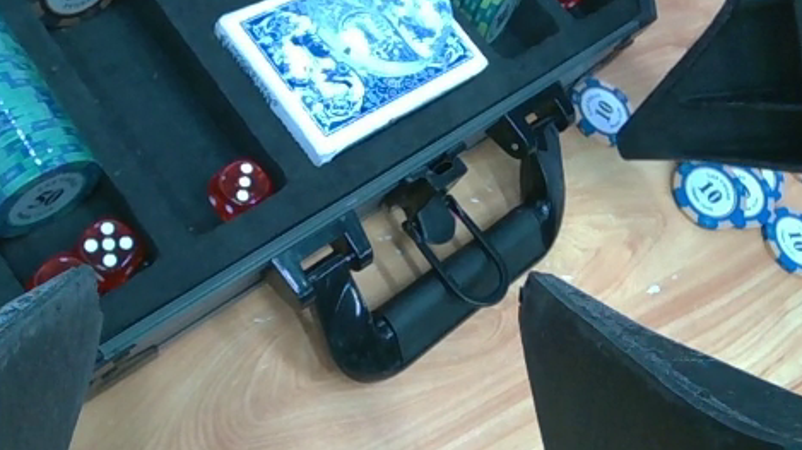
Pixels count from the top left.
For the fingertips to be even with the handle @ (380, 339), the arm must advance 52 mm.
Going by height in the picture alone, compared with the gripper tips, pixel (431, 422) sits lower.
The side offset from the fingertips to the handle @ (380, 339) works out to 25 mm to the right.
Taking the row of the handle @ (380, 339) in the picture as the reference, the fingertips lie above it.
